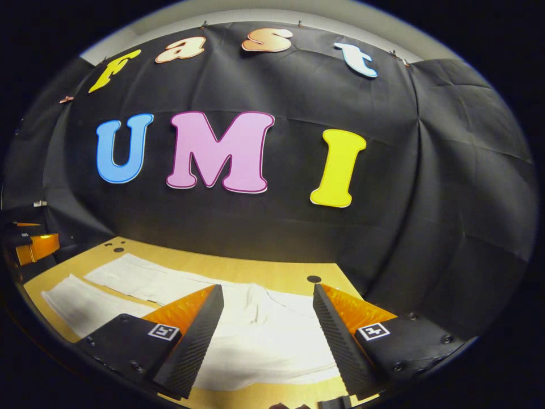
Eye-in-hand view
Give me the depth of the waist region near column 267, row 335. Report lengths in centimetres.
30.9 cm
the surface at column 135, row 293 or the surface at column 365, row 184 nearer to camera
the surface at column 135, row 293
Is the distance from the camera to the surface at column 211, row 79 greater than the distance to the surface at column 164, row 250?
no
From the camera, how far is the surface at column 261, row 209? Report lengths in centimetres.
62.0 cm
What's the camera depth reading for the surface at column 143, row 249? Report lengths in centimetres.
60.1 cm
So how far away from us is the surface at column 261, row 237 in this picture? Report lengths in centimetres.
65.9 cm
